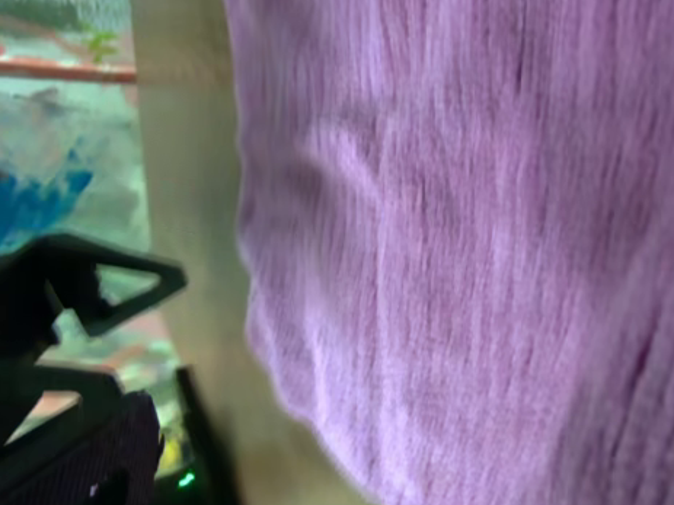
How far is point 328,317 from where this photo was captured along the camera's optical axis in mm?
206

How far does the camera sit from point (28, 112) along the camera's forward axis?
3.433ft

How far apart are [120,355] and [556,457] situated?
4.547 feet

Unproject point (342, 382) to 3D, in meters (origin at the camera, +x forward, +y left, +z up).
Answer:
(0.196, -0.003, -0.053)

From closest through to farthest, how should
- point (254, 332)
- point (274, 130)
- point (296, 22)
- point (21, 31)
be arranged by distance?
1. point (296, 22)
2. point (274, 130)
3. point (254, 332)
4. point (21, 31)

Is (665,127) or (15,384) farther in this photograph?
(15,384)

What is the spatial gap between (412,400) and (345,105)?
10.8 centimetres

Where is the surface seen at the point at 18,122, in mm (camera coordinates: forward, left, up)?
(1046, 668, 273)

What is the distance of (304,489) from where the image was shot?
0.912ft

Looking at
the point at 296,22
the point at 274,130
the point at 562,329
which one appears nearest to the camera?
the point at 562,329

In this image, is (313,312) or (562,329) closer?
(562,329)

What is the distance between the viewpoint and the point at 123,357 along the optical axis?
132.3 centimetres

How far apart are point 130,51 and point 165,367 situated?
0.82m

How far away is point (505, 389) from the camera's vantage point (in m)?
0.12

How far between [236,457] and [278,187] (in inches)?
11.98

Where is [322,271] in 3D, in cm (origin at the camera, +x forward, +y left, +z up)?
(20.5, 0.6, -0.8)

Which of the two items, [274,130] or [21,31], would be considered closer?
[274,130]

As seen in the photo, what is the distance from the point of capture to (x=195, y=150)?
0.44 metres

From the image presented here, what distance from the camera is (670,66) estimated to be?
7.5 centimetres

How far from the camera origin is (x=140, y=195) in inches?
46.35

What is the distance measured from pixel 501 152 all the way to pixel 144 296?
23.3 cm

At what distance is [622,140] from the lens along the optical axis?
0.08 m

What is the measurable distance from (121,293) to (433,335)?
22.2cm
